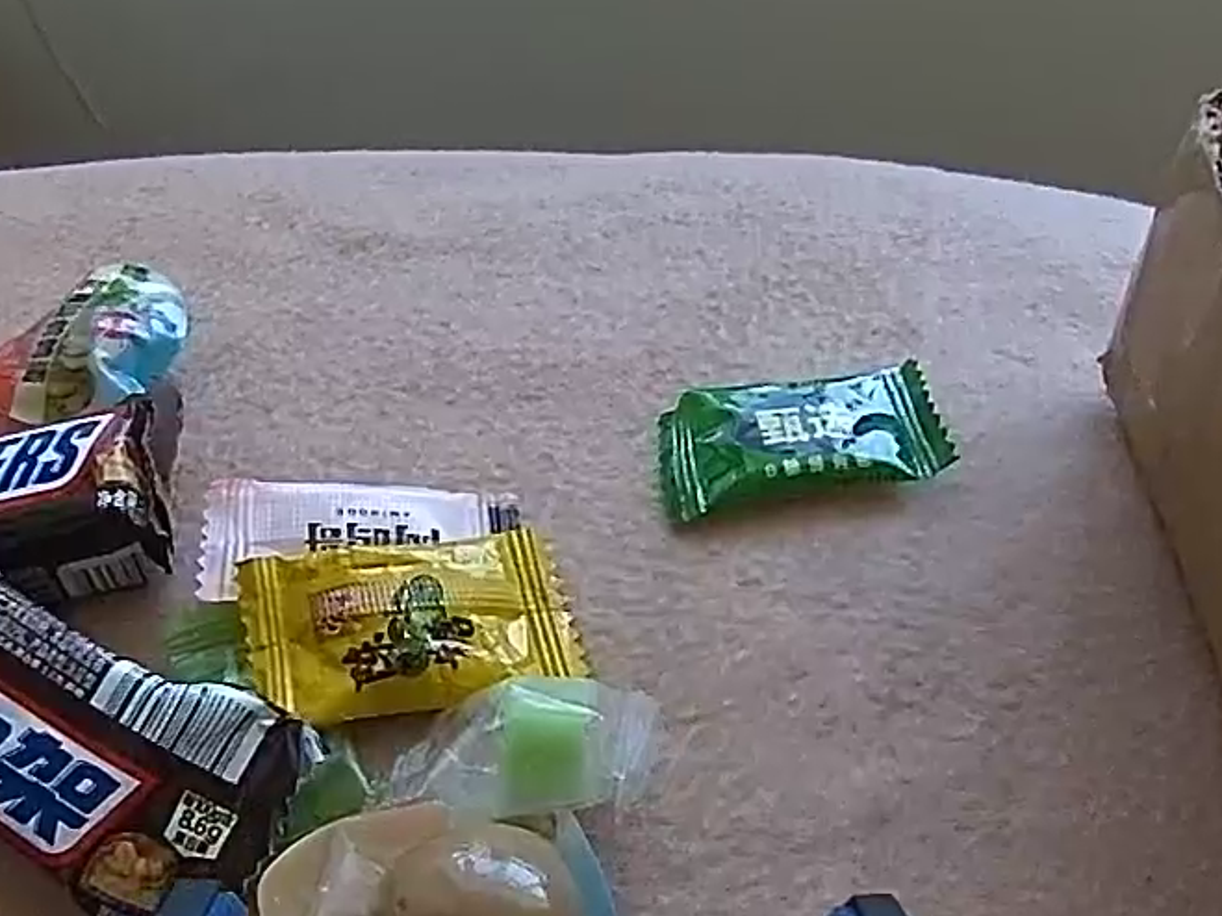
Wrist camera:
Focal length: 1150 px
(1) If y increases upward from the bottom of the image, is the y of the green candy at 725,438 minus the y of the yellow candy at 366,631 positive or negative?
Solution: positive
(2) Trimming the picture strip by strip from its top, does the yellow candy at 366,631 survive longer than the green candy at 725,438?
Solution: yes
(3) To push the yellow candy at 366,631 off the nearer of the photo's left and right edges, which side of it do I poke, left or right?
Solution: right
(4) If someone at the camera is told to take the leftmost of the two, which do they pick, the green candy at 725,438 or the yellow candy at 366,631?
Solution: the yellow candy
